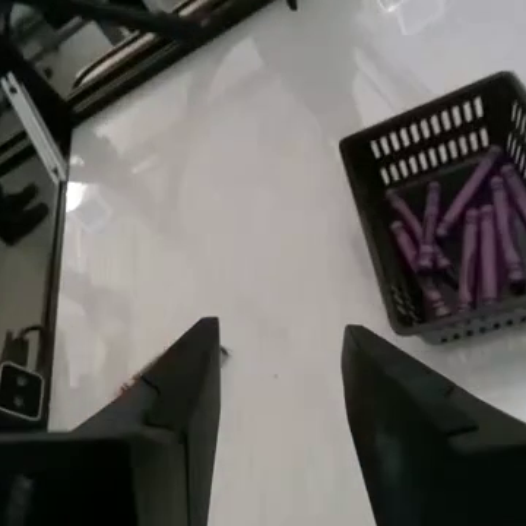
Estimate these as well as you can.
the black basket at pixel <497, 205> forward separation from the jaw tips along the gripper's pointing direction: 194 mm
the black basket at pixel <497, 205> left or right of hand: right
